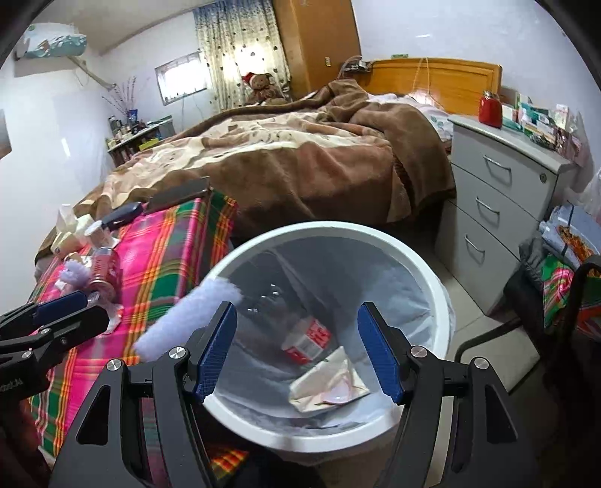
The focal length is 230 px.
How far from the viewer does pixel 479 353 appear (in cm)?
49.8

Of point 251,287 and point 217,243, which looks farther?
point 217,243

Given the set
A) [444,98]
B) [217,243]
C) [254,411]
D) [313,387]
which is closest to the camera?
[254,411]

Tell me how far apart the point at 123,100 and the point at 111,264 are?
2.92m

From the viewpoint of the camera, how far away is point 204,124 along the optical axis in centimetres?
137.1

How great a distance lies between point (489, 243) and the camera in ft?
1.72

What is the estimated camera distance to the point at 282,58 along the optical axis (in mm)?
1871

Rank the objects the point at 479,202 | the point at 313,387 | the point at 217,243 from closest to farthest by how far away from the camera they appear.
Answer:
the point at 313,387 → the point at 217,243 → the point at 479,202

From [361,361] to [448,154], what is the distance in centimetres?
71.9

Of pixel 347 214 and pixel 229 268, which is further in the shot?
pixel 347 214

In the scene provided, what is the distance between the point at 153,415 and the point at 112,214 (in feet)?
1.57

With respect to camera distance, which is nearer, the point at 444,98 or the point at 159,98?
the point at 444,98

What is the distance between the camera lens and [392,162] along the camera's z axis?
2.009 feet

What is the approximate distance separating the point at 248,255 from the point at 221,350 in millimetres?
180

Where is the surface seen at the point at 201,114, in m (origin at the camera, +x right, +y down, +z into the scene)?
(-1.065, -1.548, 2.188)

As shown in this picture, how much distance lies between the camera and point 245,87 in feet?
6.83

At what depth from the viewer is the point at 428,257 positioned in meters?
0.84

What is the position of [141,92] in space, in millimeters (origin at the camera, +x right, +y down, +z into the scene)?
(-1783, -1834, 1785)

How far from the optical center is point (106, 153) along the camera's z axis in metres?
1.73

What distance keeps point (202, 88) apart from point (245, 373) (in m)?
2.84

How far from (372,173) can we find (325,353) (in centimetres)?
53.5

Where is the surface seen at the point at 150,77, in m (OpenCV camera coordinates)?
(-1.661, -1.981, 1.715)

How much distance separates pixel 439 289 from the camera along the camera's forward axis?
6.78 inches
